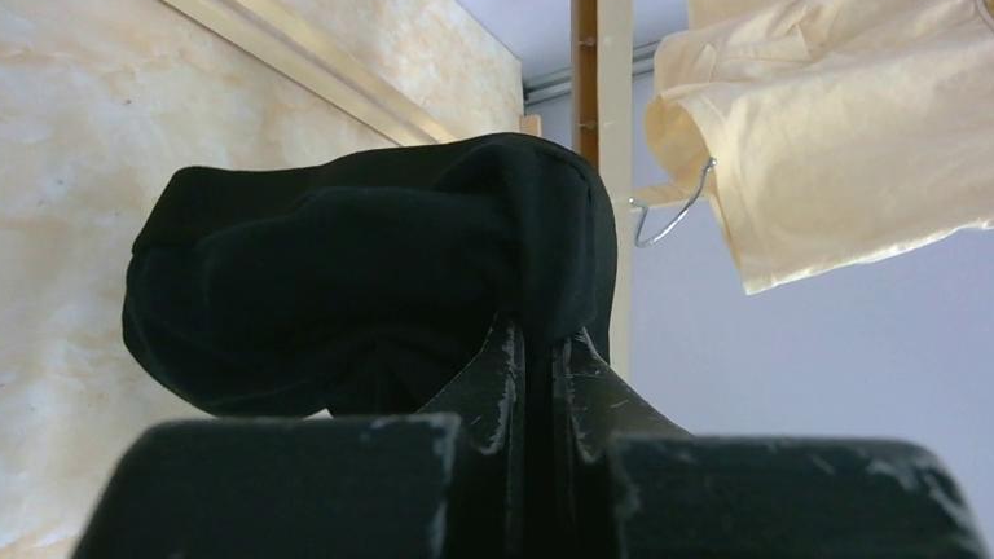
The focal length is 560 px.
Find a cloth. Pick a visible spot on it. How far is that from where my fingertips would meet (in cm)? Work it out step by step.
Where the fingertips would meet: pixel (542, 321), depth ~ 14.9 cm
Cloth: pixel (321, 280), depth ~ 13.4 cm
Forward = object depth - fingertip depth = 13.4 - 14.9 = -1.5 cm
Right of the fingertips ~ -5.3 cm
Down from the fingertips ~ -1.2 cm
Straight-line distance = sqrt(forward**2 + right**2 + down**2) = sqrt((-1.5)**2 + (-5.3)**2 + (-1.2)**2) = 5.6 cm
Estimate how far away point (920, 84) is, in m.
0.318
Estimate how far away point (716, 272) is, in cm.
66.6
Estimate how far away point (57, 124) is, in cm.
24.7
